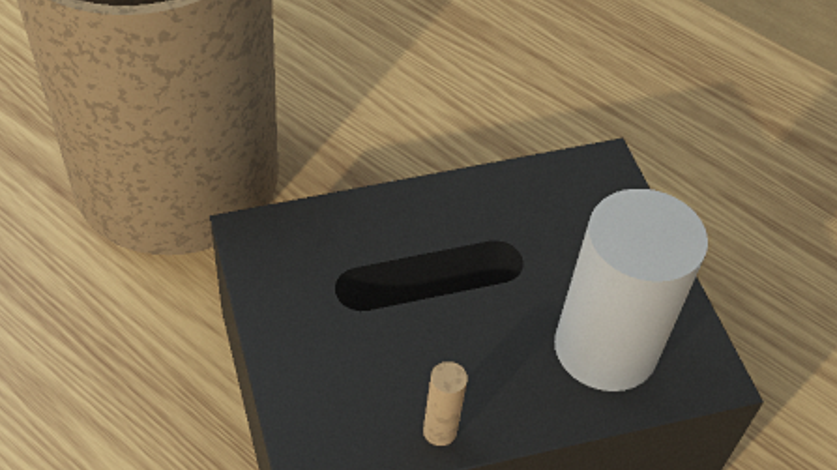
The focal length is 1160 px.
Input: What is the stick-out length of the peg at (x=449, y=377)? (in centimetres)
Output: Around 2.6 cm
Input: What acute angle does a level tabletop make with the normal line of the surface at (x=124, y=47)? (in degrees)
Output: Around 0 degrees
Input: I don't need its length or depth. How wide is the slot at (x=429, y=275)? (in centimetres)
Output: Around 1.5 cm
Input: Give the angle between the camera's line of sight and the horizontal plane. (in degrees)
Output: Around 52 degrees
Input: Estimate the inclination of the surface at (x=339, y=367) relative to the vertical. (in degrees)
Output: Around 90 degrees
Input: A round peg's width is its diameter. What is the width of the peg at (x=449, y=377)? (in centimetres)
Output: Around 0.8 cm
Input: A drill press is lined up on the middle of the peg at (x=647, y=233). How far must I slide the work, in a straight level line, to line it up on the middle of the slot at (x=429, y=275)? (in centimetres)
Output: Around 5.0 cm
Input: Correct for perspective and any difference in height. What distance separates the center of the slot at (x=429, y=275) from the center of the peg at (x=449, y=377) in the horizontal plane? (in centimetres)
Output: Around 4.7 cm
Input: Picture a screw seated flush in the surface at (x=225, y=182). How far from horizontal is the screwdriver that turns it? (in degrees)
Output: Around 1 degree
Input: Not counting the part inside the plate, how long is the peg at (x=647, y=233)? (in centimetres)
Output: Around 4.7 cm
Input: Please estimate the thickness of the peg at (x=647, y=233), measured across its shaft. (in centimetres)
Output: Around 2.7 cm
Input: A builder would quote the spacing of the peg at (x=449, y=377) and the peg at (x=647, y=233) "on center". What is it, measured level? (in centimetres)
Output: Around 5.1 cm
